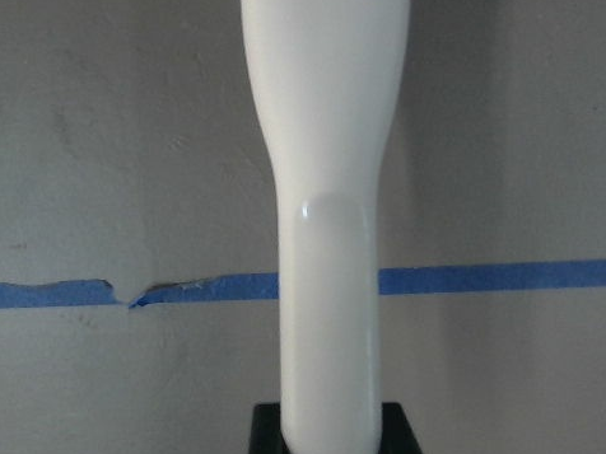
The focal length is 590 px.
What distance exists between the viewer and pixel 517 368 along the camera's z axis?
21.5 centimetres

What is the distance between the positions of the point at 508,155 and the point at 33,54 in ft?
0.512

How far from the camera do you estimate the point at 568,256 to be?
0.666 ft

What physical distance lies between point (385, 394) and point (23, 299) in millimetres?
136

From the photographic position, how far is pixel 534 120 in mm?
190

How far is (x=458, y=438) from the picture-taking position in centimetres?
22.4

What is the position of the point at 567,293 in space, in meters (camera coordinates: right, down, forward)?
(0.091, 0.023, 0.207)

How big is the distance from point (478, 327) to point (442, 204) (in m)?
0.048

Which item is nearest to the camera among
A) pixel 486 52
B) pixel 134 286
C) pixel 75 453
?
pixel 486 52

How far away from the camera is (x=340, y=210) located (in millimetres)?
143

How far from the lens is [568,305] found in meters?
0.208

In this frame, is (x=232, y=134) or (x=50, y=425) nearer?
(x=232, y=134)

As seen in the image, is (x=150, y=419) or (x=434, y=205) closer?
(x=434, y=205)

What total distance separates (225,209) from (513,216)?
96mm

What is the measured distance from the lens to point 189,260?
20.5 centimetres

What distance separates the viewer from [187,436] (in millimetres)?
226

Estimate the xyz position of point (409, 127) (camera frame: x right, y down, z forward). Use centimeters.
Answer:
(3.4, -3.2, 19.1)

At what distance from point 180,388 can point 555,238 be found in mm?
144

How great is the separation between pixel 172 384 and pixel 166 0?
0.442 feet

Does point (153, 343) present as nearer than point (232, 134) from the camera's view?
No

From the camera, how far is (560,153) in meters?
0.193

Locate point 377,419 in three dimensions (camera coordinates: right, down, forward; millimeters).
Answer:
(18, 46, 143)

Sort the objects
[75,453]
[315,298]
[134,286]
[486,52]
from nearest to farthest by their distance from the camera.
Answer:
[315,298]
[486,52]
[134,286]
[75,453]
